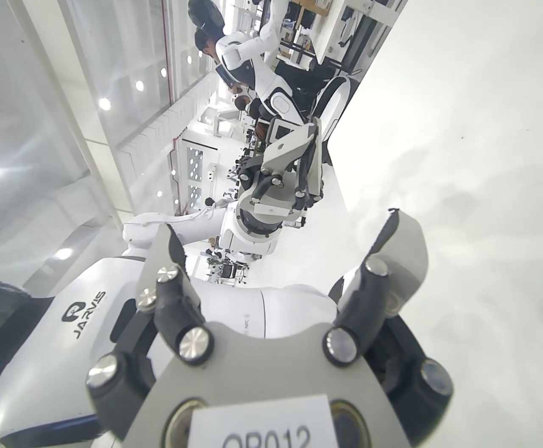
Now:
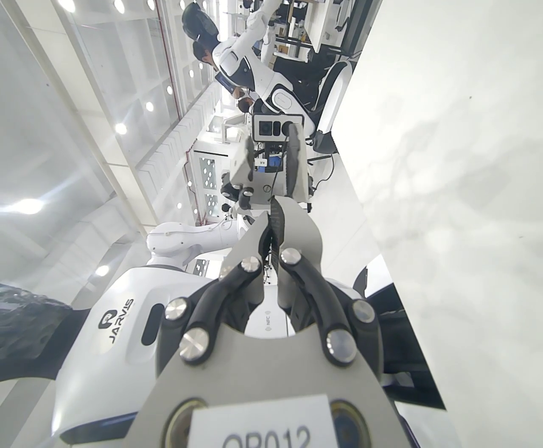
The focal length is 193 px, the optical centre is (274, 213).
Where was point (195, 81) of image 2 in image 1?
[192, 68]
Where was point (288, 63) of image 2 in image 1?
[289, 69]
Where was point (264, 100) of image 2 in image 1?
[263, 100]
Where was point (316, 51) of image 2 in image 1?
[319, 62]
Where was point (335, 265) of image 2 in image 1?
[314, 272]
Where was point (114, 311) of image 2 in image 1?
[82, 303]
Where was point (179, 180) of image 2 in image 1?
[162, 167]
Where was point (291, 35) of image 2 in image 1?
[296, 41]
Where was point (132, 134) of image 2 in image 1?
[116, 112]
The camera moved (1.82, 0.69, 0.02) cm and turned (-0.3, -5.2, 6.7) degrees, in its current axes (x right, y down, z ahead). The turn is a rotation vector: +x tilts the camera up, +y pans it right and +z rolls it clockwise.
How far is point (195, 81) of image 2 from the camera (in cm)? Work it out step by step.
Same point in image 1: (192, 68)
Lens distortion: small
Corrected for the turn = (192, 68) rotated by (0.3, 5.2, -6.7) degrees = (196, 81)
Parallax in x = 196 − 195 = 1 px, too small to triangulate
Depth by eye ≈ 552.5 cm
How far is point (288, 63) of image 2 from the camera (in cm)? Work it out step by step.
Same point in image 1: (289, 69)
Lens distortion: small
Corrected for the turn = (289, 69) rotated by (0.3, 5.2, -6.7) degrees = (290, 65)
Parallax in x = 290 − 288 = 2 px, too small to triangulate
Depth by eye ≈ 194.2 cm
